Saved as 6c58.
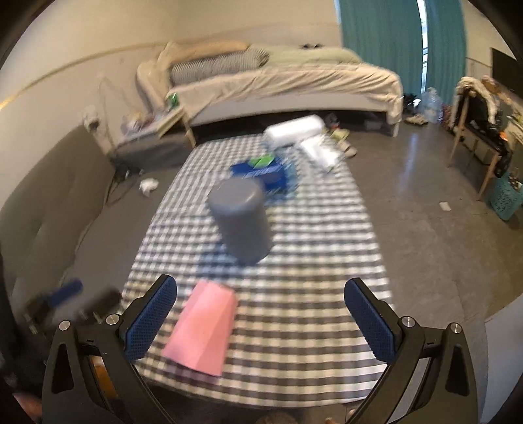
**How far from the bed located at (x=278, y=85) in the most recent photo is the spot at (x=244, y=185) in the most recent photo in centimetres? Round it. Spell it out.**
one hundred forty-three centimetres

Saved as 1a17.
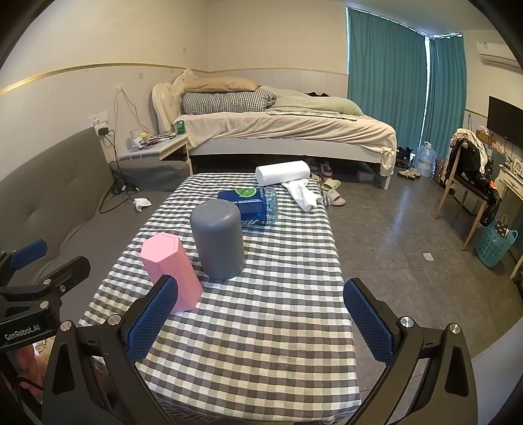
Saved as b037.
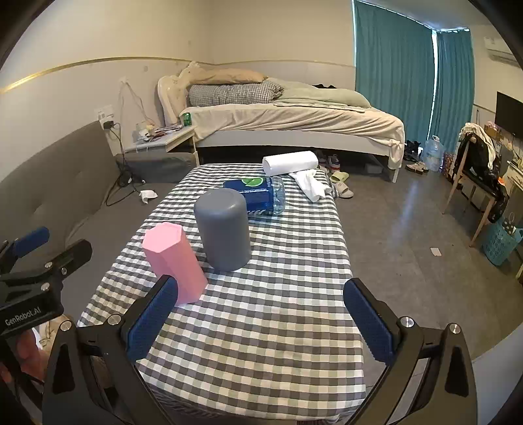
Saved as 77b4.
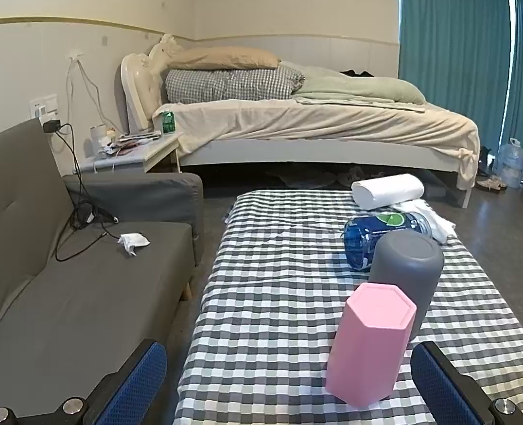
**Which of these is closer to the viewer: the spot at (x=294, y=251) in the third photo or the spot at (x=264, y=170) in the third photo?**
the spot at (x=294, y=251) in the third photo

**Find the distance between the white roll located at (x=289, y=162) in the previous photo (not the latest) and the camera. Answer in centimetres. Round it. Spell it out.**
fifty centimetres

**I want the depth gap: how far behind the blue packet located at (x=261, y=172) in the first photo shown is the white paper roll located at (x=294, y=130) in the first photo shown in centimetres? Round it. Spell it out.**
fourteen centimetres

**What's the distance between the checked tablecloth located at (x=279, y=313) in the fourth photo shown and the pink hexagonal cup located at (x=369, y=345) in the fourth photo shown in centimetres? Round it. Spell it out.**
fifteen centimetres

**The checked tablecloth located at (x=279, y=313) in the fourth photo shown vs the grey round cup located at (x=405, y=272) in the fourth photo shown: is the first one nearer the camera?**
no

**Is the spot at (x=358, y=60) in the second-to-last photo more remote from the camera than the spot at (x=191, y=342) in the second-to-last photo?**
yes

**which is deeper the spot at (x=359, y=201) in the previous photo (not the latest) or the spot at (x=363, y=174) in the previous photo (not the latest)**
the spot at (x=363, y=174) in the previous photo (not the latest)

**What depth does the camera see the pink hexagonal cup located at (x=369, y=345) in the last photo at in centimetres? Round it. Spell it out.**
eighteen centimetres

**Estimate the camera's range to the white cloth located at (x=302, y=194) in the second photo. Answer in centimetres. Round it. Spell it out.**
forty-five centimetres

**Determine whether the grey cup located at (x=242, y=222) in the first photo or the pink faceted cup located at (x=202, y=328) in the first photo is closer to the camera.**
the pink faceted cup

